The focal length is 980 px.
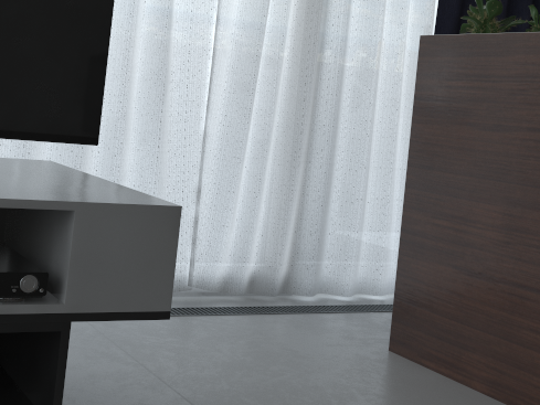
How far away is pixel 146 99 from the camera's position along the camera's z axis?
3.32m

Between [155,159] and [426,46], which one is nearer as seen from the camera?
[426,46]

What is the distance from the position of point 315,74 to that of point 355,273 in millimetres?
781

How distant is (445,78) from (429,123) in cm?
15

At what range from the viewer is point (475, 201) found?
2.67m

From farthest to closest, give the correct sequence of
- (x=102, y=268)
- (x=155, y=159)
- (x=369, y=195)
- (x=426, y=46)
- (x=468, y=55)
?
(x=369, y=195), (x=155, y=159), (x=426, y=46), (x=468, y=55), (x=102, y=268)

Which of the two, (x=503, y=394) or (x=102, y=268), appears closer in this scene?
(x=102, y=268)

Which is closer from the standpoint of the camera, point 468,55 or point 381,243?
point 468,55

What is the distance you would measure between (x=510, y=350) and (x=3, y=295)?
1.39 metres

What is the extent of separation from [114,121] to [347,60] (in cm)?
96

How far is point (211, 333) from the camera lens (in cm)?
303

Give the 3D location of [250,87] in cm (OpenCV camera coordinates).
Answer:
(-7, -41, 345)

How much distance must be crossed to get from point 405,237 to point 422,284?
0.52 ft

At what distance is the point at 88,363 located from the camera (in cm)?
259

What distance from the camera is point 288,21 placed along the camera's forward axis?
3553 millimetres

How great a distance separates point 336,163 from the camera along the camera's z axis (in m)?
3.74

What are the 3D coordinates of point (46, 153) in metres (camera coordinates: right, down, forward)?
(-0.72, -0.16, 3.23)

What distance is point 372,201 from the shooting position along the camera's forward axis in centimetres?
383

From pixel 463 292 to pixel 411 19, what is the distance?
1467 millimetres

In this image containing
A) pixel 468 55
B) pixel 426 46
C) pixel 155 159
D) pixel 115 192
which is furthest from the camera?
pixel 155 159

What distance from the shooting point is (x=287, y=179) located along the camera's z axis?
11.8ft

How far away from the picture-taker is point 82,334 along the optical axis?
2.88 metres

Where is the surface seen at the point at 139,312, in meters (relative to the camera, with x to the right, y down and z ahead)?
(-0.23, 0.19, 1.76)
